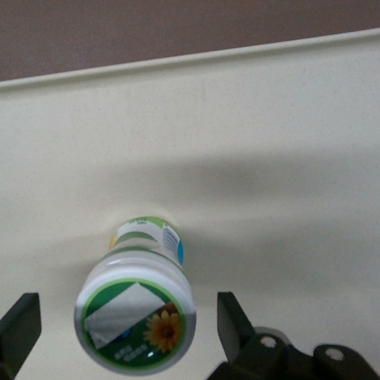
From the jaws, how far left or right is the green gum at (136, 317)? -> right: 5 millimeters
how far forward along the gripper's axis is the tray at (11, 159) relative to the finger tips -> approx. 65 millimeters
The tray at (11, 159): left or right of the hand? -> left
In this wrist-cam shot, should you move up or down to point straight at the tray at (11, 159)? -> up
